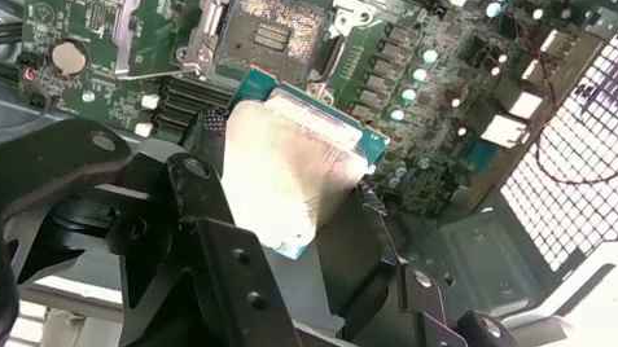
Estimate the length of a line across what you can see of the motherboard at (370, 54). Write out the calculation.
True span ≈ 32.8 cm
Opposite edges: (22, 54), (594, 54)
Span in the image = 594 − 22 = 572 px
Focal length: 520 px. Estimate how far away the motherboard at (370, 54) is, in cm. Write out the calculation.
Depth = focal length × true span / span in the image = 520 × 32.8 / 572 = 29.8 cm
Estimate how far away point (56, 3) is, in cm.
29.7
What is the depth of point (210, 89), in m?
0.324
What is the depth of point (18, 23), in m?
0.316
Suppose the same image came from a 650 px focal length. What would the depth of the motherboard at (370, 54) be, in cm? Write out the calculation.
Depth = focal length × true span / span in the image = 650 × 32.8 / 572 = 37.3 cm
